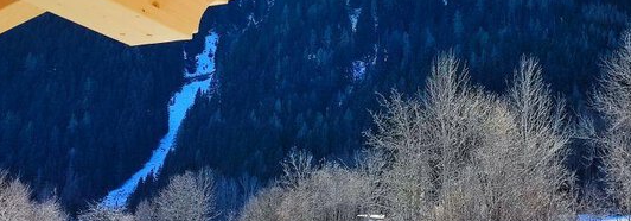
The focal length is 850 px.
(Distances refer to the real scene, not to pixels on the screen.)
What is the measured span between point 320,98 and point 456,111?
36.1m

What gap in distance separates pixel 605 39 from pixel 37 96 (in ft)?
146

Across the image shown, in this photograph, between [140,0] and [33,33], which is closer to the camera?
[140,0]

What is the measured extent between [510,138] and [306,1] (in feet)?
174

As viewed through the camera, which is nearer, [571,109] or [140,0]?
[140,0]

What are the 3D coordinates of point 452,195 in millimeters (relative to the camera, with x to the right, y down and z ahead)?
(2565, 1583, 15885)

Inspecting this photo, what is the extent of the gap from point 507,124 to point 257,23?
5484 cm

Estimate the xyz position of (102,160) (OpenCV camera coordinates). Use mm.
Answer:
(-15068, 3554, 61152)

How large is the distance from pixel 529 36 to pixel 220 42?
34574mm

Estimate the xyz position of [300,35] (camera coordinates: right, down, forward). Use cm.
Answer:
(-110, -572, 6449)

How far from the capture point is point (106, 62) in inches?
2760

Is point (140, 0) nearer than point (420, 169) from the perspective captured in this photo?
Yes

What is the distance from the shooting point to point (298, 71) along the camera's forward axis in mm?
59123

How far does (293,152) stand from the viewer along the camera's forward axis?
146ft

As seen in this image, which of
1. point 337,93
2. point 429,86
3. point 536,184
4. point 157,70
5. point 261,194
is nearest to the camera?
point 536,184

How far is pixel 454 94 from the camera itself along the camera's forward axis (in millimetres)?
19500

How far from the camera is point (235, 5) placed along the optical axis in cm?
7392

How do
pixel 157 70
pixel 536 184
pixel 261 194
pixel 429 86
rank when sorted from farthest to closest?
pixel 157 70 → pixel 261 194 → pixel 429 86 → pixel 536 184

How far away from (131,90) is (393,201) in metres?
54.0

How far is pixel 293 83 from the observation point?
5788cm

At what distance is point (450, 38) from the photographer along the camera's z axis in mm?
49711

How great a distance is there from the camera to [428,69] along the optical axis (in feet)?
159

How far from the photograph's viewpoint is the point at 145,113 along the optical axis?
67920 millimetres
